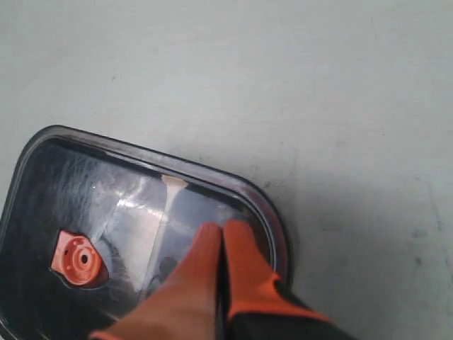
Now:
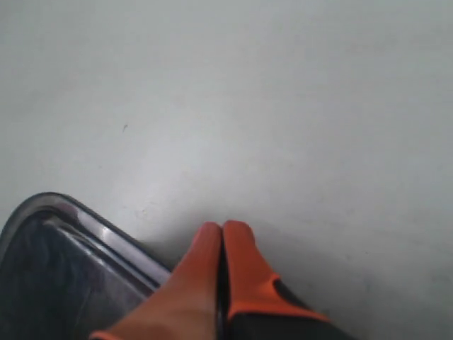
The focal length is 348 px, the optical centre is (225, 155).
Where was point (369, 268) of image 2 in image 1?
[295, 145]
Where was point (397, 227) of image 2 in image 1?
[312, 113]
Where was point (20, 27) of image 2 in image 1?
[23, 12]
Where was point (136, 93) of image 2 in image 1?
[122, 50]
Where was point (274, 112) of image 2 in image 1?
[228, 47]
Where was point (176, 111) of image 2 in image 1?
[155, 58]
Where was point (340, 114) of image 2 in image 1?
[274, 42]
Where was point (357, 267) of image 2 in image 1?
[287, 146]
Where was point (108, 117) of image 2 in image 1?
[101, 72]
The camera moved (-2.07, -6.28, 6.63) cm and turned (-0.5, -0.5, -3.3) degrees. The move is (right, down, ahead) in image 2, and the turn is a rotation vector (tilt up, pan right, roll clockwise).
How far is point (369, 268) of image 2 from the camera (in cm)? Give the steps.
Same point in image 1: (295, 145)
Lens distortion: small
Without the rotation = (295, 145) rotated by (0.5, 0.5, 3.3) degrees = (299, 146)
Parallax in y = 146 - 268 = -122 px
Pixels from centre = 146 - 155 = -9 px
Depth = (focal length * move down - pixels from centre * move ahead) / parallax = (348 * (-6.28) - (-9) * 6.63) / (-122) = (-2185.44 - (-59.67)) / (-122) = -2125.77 / (-122) = 17.4 cm
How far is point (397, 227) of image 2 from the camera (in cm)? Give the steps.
Same point in image 1: (312, 113)
Lens distortion: small
Without the rotation = (312, 113) rotated by (0.5, 0.5, 3.3) degrees = (318, 115)
Parallax in y = 115 - 227 = -112 px
Pixels from centre = 115 - 155 = -40 px
Depth = (focal length * move down - pixels from centre * move ahead) / parallax = (348 * (-6.28) - (-40) * 6.63) / (-112) = (-2185.44 - (-265.2)) / (-112) = -1920.24 / (-112) = 17.1 cm
